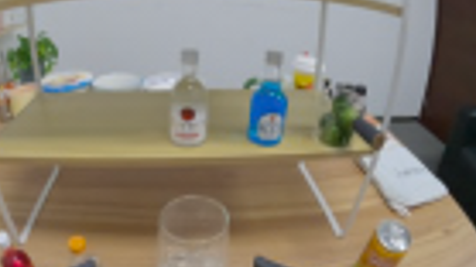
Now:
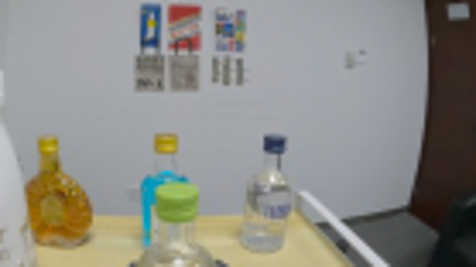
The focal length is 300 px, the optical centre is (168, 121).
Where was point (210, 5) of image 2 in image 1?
out of view
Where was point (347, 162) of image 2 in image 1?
[361, 61]
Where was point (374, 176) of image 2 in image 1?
[387, 79]
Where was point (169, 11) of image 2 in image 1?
out of view
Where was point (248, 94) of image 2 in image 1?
out of view
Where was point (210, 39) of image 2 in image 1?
out of view
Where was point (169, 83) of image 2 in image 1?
out of view
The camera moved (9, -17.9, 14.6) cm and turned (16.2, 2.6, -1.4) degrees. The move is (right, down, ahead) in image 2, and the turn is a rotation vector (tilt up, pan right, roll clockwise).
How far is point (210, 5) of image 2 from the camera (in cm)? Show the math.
Match in image 1: out of view, so can't triangulate
Estimated depth ≈ 184.1 cm
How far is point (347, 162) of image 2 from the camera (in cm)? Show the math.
Match in image 1: (361, 61)
Lens distortion: too large to triangulate
Estimated depth ≈ 206.2 cm
